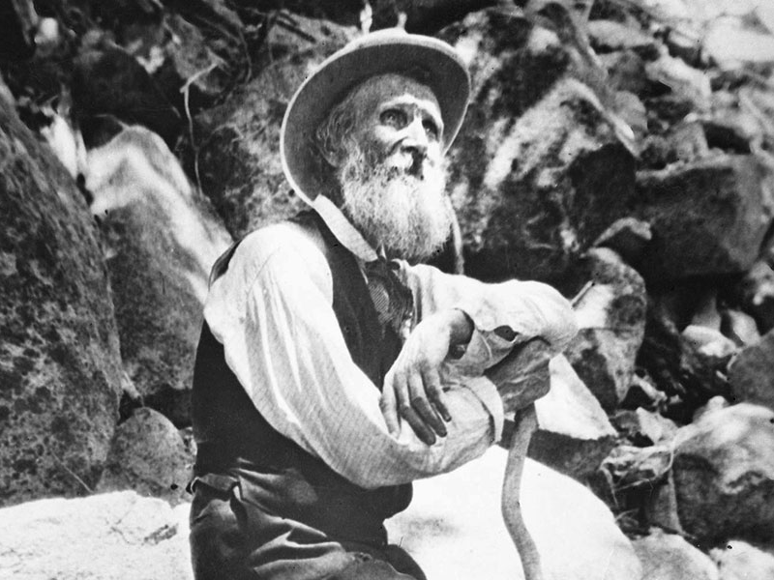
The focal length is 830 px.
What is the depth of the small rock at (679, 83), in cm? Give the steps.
Edge pixels: (645, 64), (711, 101)
Actual size: about 25.9 cm
Apparent size = sqrt((711 - 645)^2 + (101 - 64)^2) = 76 px
Distance = focal length * actual size / apparent size = 830 * 25.9 / 76 = 282.9 cm
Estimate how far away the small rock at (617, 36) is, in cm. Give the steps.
Edge pixels: (589, 36), (653, 36)
Actual size: about 22.3 cm
Apparent size = 653 - 589 = 64 px
Distance = focal length * actual size / apparent size = 830 * 22.3 / 64 = 289.2 cm
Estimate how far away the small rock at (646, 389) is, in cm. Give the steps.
Edge pixels: (624, 397), (667, 397)
Actual size: about 14.1 cm
Apparent size = 667 - 624 = 43 px
Distance = focal length * actual size / apparent size = 830 * 14.1 / 43 = 272.2 cm
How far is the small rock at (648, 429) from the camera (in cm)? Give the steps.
Edge pixels: (611, 416), (671, 437)
Actual size: about 20.5 cm
Apparent size = sqrt((671 - 611)^2 + (437 - 416)^2) = 64 px
Distance = focal length * actual size / apparent size = 830 * 20.5 / 64 = 265.9 cm
